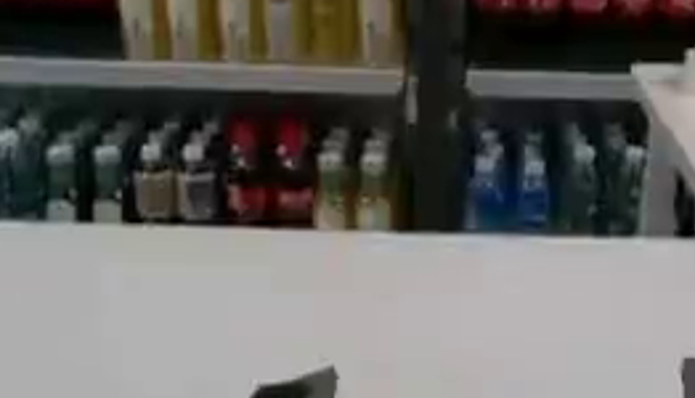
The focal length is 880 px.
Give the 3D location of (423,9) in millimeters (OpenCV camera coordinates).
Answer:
(111, -271, 1258)

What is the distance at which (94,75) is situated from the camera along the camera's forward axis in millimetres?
1425

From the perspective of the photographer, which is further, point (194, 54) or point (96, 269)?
point (194, 54)

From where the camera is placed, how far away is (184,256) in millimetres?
638

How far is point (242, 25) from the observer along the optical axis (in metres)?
1.409

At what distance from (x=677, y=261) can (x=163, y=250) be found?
0.370 metres

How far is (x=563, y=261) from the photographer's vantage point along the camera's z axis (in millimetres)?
621

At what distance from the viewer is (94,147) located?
1585 mm

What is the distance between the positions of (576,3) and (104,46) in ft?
2.436

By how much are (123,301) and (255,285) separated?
8.2cm

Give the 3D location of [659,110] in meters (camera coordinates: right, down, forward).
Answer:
(0.361, -0.103, 0.979)

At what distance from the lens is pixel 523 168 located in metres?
1.433

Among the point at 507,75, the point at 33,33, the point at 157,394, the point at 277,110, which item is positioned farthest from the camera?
the point at 277,110

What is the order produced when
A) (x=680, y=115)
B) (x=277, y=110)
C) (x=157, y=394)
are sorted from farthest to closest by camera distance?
1. (x=277, y=110)
2. (x=680, y=115)
3. (x=157, y=394)

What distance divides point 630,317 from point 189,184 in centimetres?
103.9

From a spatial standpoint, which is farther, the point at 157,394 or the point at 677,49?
the point at 677,49

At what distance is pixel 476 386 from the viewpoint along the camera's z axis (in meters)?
0.479

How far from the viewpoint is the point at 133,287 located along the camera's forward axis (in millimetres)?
597

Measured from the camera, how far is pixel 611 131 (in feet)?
4.854

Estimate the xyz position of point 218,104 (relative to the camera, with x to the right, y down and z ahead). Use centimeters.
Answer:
(-22.6, -17.1, 165.7)

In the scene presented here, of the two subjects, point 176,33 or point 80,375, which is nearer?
point 80,375

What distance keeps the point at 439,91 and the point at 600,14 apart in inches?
11.82

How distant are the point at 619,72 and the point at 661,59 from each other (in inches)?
4.11
